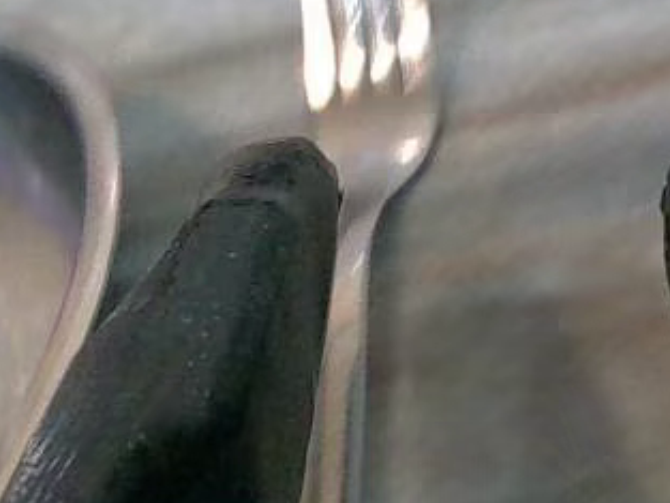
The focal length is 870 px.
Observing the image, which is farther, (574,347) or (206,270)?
(574,347)

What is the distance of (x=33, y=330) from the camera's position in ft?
0.48

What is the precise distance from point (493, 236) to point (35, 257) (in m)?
0.08

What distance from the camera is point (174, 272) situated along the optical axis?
0.07 meters

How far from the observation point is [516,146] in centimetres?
13.7

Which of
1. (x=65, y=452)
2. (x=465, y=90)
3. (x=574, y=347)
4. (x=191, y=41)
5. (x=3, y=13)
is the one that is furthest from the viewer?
(x=3, y=13)

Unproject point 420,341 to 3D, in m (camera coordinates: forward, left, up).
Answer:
(0.123, -0.012, -0.012)

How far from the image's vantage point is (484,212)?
13.2cm

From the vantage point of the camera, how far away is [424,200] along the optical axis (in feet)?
0.45

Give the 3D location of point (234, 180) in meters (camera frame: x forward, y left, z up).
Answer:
(0.094, 0.011, 0.008)

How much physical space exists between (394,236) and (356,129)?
26 mm

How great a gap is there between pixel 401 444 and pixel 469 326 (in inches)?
0.73

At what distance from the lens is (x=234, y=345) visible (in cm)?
6.7

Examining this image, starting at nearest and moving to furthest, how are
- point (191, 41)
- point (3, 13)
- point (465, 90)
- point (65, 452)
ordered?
1. point (65, 452)
2. point (465, 90)
3. point (191, 41)
4. point (3, 13)

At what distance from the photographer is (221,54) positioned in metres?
0.18

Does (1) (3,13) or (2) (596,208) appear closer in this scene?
(2) (596,208)

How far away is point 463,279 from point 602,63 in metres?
0.05

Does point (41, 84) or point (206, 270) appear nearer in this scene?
point (206, 270)

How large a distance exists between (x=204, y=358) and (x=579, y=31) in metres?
0.11

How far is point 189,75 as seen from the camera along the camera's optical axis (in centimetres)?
17.8

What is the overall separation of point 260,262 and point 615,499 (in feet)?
0.17

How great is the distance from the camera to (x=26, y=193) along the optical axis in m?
0.16

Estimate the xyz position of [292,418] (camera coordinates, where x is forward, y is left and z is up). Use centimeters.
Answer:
(8.5, 0.4, -1.5)
